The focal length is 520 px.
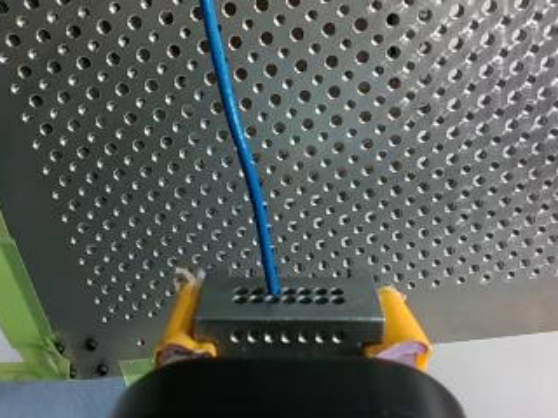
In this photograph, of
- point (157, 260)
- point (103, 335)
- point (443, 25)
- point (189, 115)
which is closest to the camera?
point (443, 25)

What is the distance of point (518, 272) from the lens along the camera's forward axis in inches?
16.79

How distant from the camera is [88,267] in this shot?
0.42 m

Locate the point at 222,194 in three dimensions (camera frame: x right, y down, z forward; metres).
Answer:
(-0.042, -0.011, 0.392)

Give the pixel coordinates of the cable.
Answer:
(246, 157)

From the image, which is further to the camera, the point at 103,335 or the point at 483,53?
the point at 103,335

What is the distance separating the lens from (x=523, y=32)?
338mm

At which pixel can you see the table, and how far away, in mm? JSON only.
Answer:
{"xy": [452, 131], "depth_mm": 374}

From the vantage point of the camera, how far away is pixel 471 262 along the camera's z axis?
16.58 inches

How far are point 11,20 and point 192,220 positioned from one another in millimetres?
176

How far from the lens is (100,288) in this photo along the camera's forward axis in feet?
1.42

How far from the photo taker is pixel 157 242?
0.41 metres

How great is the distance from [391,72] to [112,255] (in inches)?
9.93

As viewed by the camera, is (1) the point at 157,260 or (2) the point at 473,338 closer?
(1) the point at 157,260

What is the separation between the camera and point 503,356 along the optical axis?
18.54 inches

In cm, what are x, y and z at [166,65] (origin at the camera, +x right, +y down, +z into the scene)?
(-7.4, -9.4, 34.8)

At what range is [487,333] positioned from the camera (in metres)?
0.46

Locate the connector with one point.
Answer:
(290,305)

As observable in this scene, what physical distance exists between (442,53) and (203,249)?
225mm

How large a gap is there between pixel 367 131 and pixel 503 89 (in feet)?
0.31
